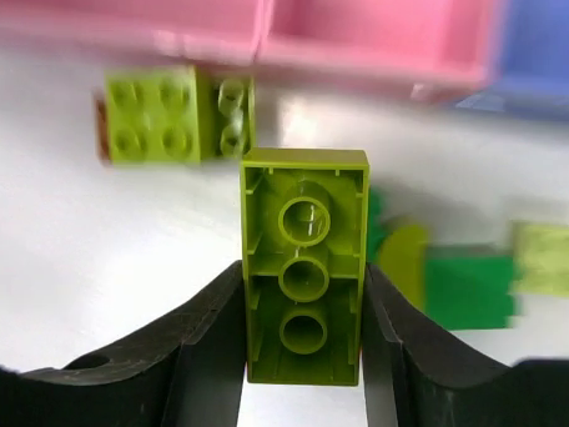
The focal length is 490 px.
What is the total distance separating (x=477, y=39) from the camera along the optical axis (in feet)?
0.53

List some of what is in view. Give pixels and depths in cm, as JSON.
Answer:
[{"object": "lime-green studded plastic brick", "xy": [305, 195], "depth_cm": 12.0}]

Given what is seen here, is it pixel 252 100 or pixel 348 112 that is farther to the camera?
pixel 348 112

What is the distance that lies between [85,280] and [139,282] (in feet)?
0.09

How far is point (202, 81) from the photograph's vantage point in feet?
0.58

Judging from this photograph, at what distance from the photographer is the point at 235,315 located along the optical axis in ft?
0.39

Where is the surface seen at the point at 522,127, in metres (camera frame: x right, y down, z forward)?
(0.114, -0.041, 0.226)

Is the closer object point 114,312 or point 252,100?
point 252,100

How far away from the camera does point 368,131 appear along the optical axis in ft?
0.77

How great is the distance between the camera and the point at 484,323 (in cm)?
20.9

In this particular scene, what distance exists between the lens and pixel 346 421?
253mm

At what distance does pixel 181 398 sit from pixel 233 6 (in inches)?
7.89

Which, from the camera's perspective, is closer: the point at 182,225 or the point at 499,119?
the point at 499,119

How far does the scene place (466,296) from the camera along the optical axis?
0.21 meters

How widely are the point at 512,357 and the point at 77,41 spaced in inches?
9.39

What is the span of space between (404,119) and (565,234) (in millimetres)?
91

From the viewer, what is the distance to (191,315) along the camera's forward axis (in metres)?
0.10

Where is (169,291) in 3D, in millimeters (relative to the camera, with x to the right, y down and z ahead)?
(-58, 40, 255)
